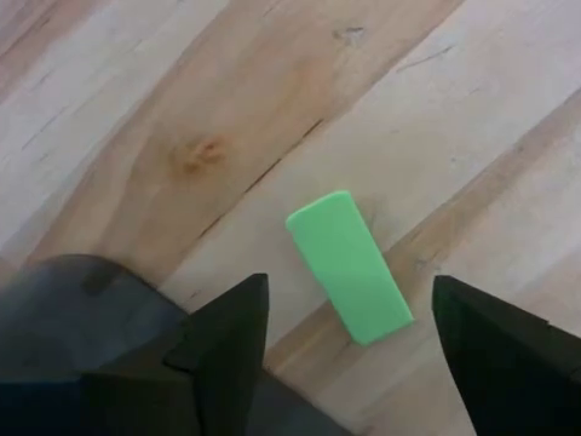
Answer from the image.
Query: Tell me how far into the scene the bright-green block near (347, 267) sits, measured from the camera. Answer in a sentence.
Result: Along the camera's viewing axis, the bright-green block near (347, 267) is 130 millimeters out.
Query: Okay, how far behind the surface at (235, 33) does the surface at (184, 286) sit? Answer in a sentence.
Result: Compared with the surface at (235, 33), the surface at (184, 286) is farther from the lens by 26 millimeters.
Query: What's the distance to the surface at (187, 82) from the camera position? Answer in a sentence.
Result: The range from the camera to the surface at (187, 82) is 117 millimeters.
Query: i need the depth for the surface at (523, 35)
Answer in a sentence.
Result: The depth of the surface at (523, 35) is 112 millimeters.
